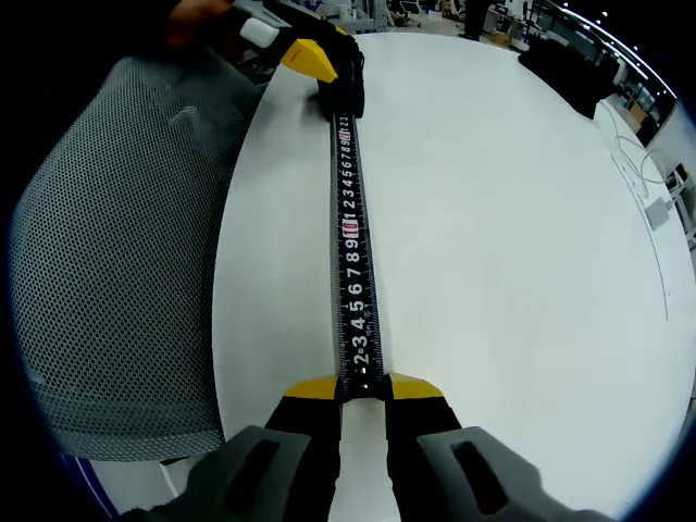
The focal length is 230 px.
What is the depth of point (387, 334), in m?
0.138
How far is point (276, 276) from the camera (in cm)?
15.7
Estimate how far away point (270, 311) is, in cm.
14.9
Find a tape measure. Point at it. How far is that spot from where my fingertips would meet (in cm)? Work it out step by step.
Where the fingertips would meet: pixel (363, 373), depth ≈ 12.5 cm
Tape measure: pixel (356, 315), depth ≈ 12.7 cm
Ahead = object depth - fingertip depth = 12.7 - 12.5 = 0.2 cm
Right of the fingertips ≈ -0.4 cm
Down from the fingertips ≈ -3.5 cm
Straight-line distance = √(ahead² + right² + down²) = √(0.2² + (-0.4)² + (-3.5)²) = 3.5 cm
